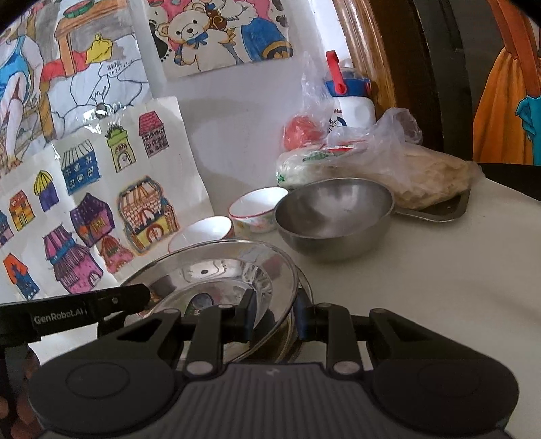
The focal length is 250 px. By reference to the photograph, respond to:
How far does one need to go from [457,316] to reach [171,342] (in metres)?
0.193

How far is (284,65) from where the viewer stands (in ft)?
1.286

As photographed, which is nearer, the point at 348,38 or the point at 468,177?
the point at 468,177

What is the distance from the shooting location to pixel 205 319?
8.3 centimetres

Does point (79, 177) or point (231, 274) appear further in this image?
point (79, 177)

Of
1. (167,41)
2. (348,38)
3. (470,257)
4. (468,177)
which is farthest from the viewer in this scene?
(348,38)

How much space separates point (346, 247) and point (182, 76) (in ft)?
1.091

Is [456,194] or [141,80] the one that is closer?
[456,194]

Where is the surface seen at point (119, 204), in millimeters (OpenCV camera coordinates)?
(-221, -43, 312)

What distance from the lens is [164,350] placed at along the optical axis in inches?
2.54

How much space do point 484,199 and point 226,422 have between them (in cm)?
37.3

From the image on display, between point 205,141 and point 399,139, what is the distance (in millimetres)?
285

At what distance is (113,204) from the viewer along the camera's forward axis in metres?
0.306

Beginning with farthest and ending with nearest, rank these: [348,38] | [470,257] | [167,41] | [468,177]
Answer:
[348,38], [167,41], [468,177], [470,257]

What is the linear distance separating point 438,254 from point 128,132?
1.337 feet

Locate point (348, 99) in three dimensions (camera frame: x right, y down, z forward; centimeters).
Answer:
(12.8, -23.0, 37.0)

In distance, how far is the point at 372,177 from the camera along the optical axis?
29.6cm

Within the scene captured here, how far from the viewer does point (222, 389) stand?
48 mm

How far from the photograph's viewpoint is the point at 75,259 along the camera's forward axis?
0.284 metres

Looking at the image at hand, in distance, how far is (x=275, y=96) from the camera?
1.322ft

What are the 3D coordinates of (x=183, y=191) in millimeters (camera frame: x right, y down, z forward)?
(-137, -65, 360)

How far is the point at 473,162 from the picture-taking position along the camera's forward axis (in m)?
0.263

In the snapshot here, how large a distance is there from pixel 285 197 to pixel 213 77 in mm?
238
